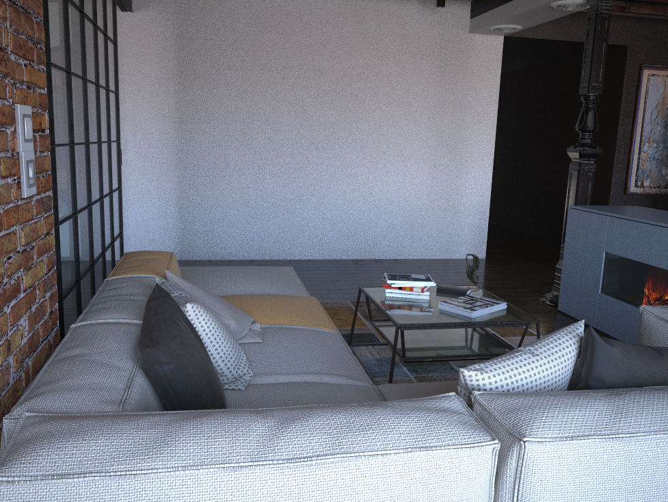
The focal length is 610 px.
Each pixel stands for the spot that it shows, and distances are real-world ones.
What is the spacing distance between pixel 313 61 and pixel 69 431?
542cm

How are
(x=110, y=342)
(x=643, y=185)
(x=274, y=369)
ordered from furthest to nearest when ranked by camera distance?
(x=643, y=185) > (x=274, y=369) > (x=110, y=342)

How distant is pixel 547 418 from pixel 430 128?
542 centimetres

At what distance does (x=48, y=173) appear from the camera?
2027mm

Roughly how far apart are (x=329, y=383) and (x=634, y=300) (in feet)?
8.58

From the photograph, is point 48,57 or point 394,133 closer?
point 48,57

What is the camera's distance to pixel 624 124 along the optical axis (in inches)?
273

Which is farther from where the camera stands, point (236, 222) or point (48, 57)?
point (236, 222)

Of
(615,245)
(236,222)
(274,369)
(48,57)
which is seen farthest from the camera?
(236,222)

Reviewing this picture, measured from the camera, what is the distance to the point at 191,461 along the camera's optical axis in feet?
3.91

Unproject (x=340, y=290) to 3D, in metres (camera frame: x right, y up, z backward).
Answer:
(0.06, -0.34, -5.19)

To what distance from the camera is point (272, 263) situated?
6.22 meters

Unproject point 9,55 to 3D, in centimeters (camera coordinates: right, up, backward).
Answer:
(-87, 53, -164)

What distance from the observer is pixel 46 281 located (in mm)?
1983

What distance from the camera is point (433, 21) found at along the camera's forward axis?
629 cm

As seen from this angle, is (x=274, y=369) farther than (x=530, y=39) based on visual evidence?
No

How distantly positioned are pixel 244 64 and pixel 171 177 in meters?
1.33

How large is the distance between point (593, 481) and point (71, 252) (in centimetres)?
280

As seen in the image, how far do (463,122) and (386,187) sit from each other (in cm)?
110

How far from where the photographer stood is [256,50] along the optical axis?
6.00 m

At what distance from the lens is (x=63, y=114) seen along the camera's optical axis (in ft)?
10.1

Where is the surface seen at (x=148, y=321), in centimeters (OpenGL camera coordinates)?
(-57, -22, -185)

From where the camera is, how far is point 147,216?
20.0 feet
